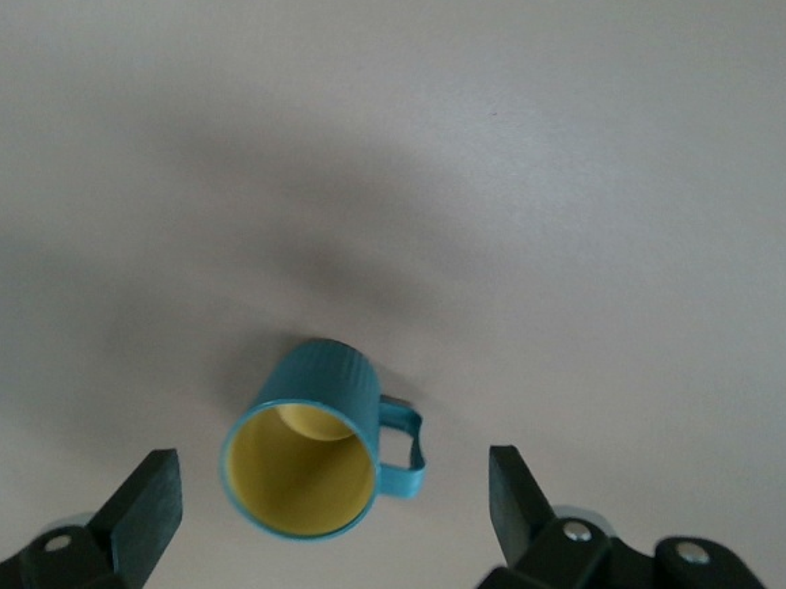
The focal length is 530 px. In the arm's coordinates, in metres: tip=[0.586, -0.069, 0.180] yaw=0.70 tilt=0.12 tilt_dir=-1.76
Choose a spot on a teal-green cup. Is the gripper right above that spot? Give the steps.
Teal-green cup: pixel (316, 443)
Spot straight below the gripper: (376, 304)
Error right in the image ~ -0.041 m
Error up in the image ~ -0.095 m
Image right, in the arm's axes = (cos(yaw), sin(yaw)) = (cos(0.70), sin(0.70)) = (0.765, 0.644)
Image up, in the arm's axes = (-sin(yaw), cos(yaw)) = (-0.644, 0.765)
Move = error right * image right + error up * image up = -0.041 * (0.765, 0.644) + (-0.095) * (-0.644, 0.765) = (0.030, -0.099) m
New position = tip + move = (0.586, -0.069) + (0.030, -0.099) = (0.616, -0.168) m
Length of the move = sqrt(0.030**2 + (-0.099)**2) = 0.103 m
Lined up (within 0.02 m)? 0.103 >= 0.02, so no
